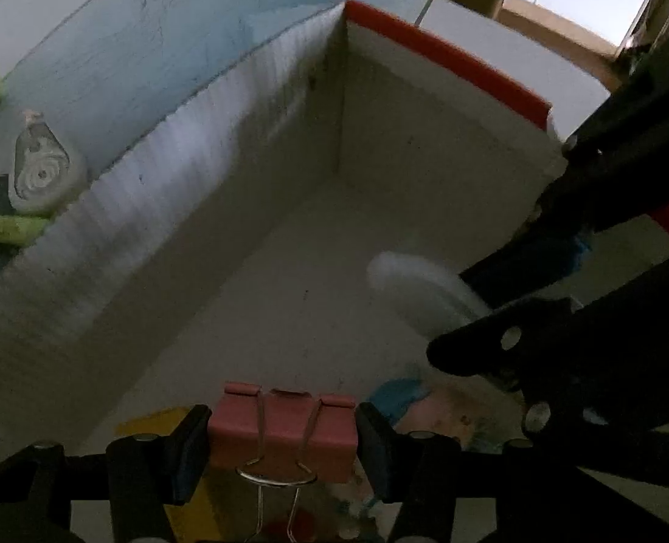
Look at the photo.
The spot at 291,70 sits 15.5 centimeters from the camera.
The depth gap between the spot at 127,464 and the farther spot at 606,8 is 128.4 centimeters.
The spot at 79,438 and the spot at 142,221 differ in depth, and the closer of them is the spot at 142,221.
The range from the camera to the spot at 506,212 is 18.3 centimeters.
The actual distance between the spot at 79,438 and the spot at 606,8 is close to 206.7 centimeters.
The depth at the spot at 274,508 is 16.4 centimeters.
